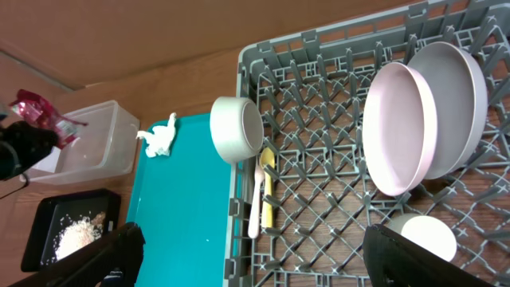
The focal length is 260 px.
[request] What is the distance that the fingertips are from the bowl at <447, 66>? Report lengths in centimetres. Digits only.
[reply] 36.7
